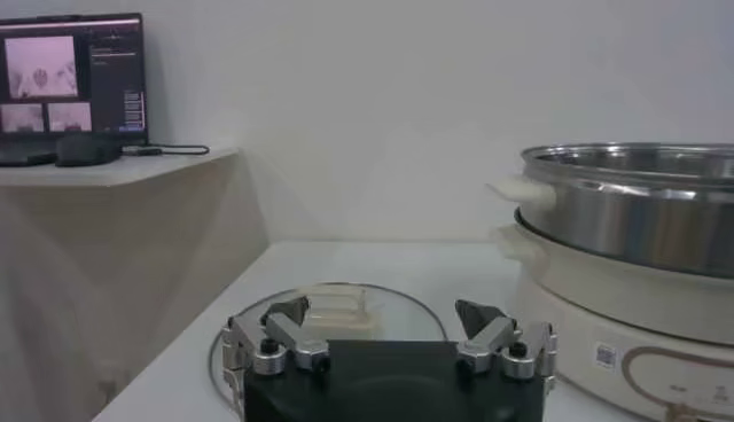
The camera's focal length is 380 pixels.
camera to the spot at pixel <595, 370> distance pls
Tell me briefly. It's about 35.6 cm away.
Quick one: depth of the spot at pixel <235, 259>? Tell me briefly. Estimated at 86.2 cm.
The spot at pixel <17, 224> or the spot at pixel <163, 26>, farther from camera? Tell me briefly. I'd go with the spot at pixel <17, 224>.
